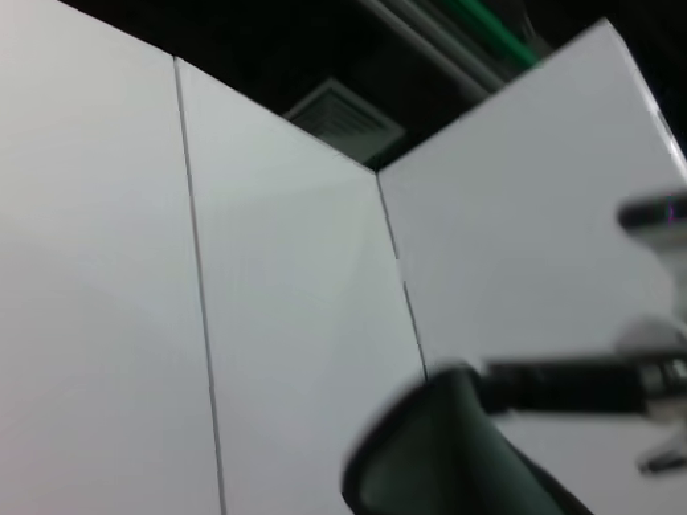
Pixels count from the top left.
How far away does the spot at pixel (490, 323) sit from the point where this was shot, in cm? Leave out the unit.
103.8

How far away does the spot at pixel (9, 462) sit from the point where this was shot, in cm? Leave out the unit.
56.7

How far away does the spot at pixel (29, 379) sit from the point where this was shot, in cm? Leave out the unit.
61.1

